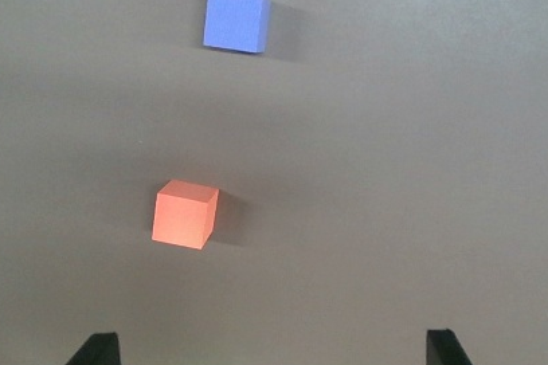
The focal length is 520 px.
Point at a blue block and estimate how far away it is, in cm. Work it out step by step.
Position in the image: (238, 18)
Opposite edges: (206, 17), (267, 26)
Apparent size = √((267 − 206)² + (26 − 17)²) = 62 px
Real size ≈ 6.7 cm
Depth = focal length × real size ÷ apparent size = 520 × 6.7 ÷ 62 = 56.2 cm
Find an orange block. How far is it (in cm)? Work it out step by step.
Position in the image: (184, 222)
Opposite edges: (179, 244), (190, 183)
Apparent size = √((190 − 179)² + (244 − 183)²) = 62 px
Real size ≈ 7.6 cm
Depth = focal length × real size ÷ apparent size = 520 × 7.6 ÷ 62 = 63.7 cm
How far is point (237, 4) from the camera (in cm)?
56.0
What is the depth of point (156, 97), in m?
0.649
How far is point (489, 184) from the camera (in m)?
0.639
